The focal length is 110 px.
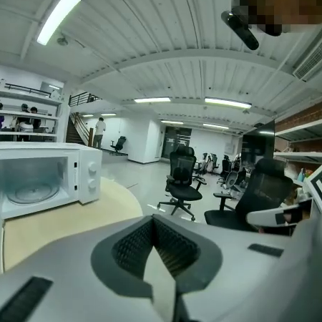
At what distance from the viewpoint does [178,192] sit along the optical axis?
1601mm

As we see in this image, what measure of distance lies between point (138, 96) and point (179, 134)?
2.782m

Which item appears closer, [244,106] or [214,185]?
[244,106]

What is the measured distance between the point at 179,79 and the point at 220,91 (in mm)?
1203

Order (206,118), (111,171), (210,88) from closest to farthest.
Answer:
(210,88) < (111,171) < (206,118)

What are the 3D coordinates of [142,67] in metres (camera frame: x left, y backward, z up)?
(0.414, -2.049, 2.260)

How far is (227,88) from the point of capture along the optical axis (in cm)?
232.2

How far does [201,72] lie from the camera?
1963 mm

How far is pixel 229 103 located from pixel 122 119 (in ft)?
16.208

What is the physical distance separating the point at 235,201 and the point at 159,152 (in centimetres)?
454.6

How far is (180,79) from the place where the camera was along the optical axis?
2.421 m

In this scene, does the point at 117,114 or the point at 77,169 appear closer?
the point at 77,169

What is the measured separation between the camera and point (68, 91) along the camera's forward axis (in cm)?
212.3

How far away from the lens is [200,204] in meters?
2.233

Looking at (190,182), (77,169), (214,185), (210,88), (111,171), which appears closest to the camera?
(77,169)

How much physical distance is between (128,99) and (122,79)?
1.584 metres

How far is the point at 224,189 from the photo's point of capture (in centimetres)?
357.4

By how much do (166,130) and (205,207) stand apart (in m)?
4.445

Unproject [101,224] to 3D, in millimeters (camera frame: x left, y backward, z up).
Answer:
(214, -321, -232)

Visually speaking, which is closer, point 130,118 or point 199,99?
point 199,99

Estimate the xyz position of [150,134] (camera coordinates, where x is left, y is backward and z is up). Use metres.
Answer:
(0.553, -5.310, 1.328)

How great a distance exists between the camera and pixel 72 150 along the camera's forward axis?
34.7 cm

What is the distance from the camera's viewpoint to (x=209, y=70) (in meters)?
1.857
